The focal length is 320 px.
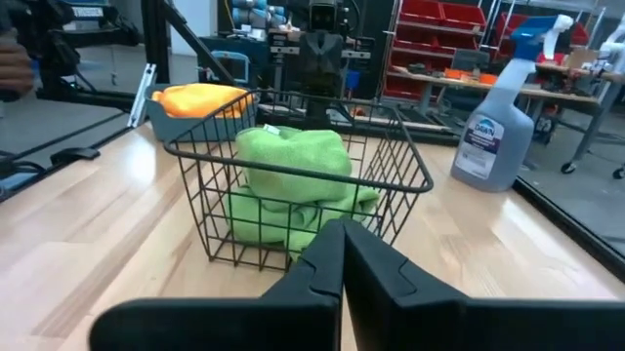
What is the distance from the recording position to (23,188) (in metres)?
0.38

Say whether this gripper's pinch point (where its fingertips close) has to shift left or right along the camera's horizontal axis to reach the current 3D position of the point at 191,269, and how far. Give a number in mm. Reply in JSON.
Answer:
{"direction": "left", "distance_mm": 128}

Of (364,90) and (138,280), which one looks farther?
(364,90)

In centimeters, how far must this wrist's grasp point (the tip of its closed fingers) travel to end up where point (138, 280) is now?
24.9

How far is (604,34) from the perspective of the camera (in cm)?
384.7

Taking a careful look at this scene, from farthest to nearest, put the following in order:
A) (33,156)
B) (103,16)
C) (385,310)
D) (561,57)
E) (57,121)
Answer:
(561,57) > (57,121) > (33,156) > (103,16) > (385,310)

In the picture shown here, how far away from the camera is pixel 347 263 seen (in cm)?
8.6

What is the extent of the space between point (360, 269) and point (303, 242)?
0.24 metres

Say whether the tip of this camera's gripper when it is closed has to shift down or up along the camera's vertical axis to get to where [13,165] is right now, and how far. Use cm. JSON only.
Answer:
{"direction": "up", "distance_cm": 3.4}

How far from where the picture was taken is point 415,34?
382.7cm

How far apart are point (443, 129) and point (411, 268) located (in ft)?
2.60

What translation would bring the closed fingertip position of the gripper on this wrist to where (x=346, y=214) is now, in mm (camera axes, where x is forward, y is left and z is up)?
(229, -23, -22)

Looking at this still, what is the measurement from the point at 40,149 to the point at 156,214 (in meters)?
2.64

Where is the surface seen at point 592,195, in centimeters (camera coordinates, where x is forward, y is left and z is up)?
(254.2, -225.5, -14.7)

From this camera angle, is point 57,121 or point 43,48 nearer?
point 43,48

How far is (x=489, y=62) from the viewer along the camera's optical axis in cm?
326.4

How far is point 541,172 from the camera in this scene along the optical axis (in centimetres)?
287.9

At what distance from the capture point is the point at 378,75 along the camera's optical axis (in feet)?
13.55

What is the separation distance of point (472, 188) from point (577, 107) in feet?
10.60

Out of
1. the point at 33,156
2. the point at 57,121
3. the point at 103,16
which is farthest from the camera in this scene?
the point at 57,121

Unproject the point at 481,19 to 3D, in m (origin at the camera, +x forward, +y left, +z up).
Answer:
(3.789, -2.021, 1.910)

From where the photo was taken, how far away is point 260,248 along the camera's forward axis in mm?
320

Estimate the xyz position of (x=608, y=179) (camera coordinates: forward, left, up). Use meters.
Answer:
(2.873, -2.700, -0.023)

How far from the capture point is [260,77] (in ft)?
8.23

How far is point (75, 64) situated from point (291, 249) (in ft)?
2.34

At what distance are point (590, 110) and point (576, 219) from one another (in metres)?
3.24

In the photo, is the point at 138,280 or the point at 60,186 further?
the point at 60,186
